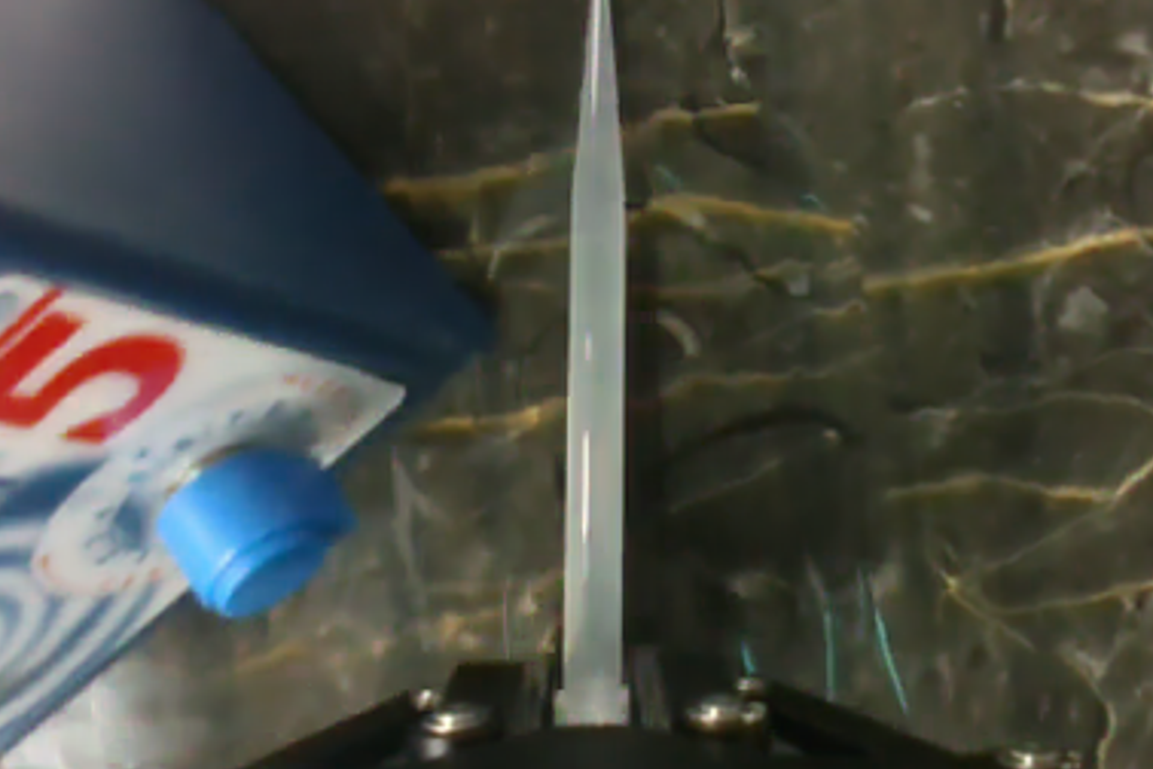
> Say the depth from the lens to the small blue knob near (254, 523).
Somewhere near 186 mm.
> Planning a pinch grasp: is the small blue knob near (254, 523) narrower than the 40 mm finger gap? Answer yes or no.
yes
